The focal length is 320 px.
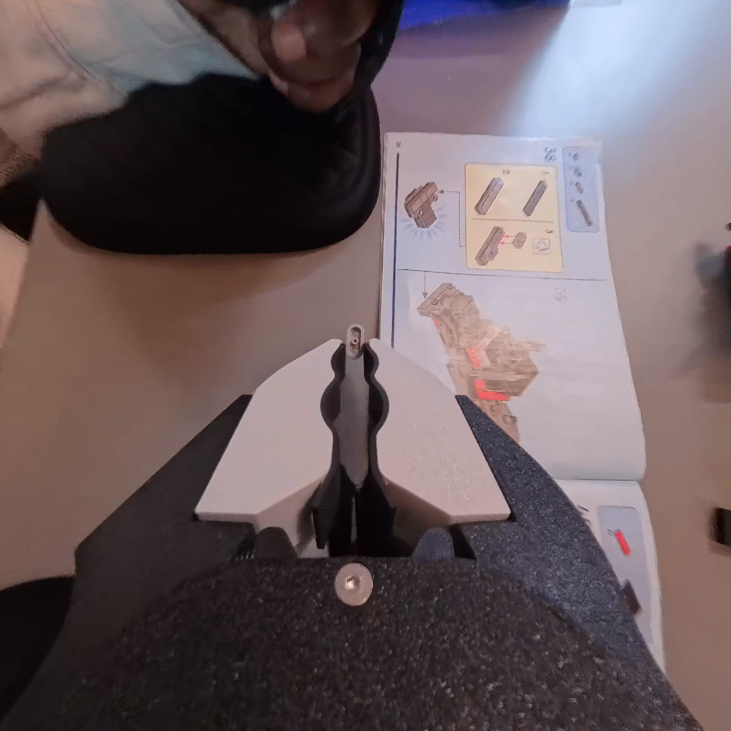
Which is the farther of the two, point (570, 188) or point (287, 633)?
point (570, 188)

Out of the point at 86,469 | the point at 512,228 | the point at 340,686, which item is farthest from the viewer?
the point at 512,228

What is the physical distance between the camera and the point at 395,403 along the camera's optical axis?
0.305ft

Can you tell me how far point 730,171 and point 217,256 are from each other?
12.00 inches

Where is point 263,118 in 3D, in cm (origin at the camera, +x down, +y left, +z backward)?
(-13.3, 5.5, -16.9)

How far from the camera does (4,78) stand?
0.150m

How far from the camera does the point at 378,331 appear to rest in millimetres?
171

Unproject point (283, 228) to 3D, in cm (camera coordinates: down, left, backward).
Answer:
(-7.2, 4.3, -16.5)

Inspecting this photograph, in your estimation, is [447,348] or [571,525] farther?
[447,348]

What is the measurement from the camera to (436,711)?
0.129 feet

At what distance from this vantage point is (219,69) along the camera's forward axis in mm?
164

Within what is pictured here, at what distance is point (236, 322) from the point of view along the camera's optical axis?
16.9 cm

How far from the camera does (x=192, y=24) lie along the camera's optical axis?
5.40 inches

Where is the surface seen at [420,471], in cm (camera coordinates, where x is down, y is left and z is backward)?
(2.4, -1.3, -7.3)

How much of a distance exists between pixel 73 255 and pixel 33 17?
0.100 metres

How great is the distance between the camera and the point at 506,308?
6.81 inches

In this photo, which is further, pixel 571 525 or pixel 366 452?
pixel 366 452

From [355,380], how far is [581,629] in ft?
0.410

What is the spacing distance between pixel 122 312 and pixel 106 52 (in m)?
0.121

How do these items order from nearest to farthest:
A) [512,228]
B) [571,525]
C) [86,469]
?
1. [571,525]
2. [86,469]
3. [512,228]

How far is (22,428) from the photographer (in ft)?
0.509

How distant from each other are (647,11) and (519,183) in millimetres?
169

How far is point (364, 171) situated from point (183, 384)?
0.482 feet
